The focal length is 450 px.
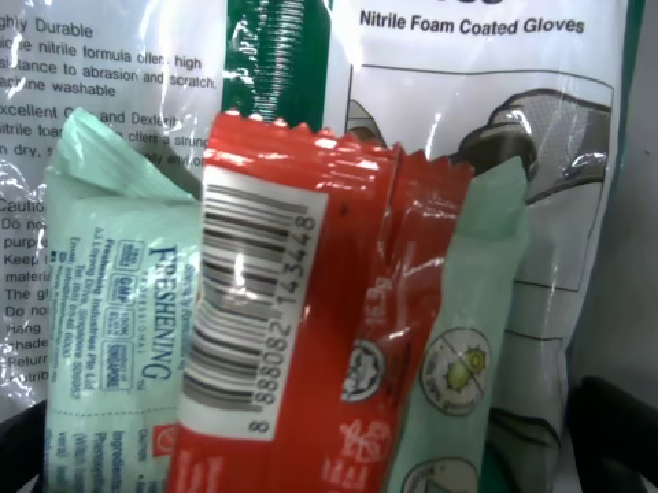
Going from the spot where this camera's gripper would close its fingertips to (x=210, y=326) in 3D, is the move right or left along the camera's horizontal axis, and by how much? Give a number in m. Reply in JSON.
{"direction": "left", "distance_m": 0.016}

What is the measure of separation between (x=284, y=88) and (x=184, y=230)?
0.123 feet

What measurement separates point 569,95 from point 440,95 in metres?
0.023

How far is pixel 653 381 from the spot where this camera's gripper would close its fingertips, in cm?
7.1

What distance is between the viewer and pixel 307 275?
0.178ft

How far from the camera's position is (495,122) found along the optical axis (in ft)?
0.261

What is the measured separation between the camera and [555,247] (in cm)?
7.9

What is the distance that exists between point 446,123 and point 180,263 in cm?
5.3

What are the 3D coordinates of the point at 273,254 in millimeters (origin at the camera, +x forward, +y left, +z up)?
(54, 7, -1)

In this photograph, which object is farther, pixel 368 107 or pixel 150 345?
pixel 368 107

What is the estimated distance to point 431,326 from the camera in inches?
2.37

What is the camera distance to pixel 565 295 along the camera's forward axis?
8.0cm

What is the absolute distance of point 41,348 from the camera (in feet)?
0.292

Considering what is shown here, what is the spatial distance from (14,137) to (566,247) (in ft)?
0.342

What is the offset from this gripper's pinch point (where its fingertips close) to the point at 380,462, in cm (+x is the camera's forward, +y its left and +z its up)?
(-3.7, -0.5, 0.5)

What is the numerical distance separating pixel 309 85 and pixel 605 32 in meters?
0.055

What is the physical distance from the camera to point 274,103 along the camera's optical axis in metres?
0.086

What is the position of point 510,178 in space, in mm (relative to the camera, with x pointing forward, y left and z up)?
(69, -28, 11)

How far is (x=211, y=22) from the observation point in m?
0.084

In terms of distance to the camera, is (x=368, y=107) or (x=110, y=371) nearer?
(x=110, y=371)

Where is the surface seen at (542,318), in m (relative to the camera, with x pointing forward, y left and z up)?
(0.079, -0.038, -0.013)

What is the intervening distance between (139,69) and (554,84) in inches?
3.02

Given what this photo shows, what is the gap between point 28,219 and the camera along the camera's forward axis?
85 millimetres
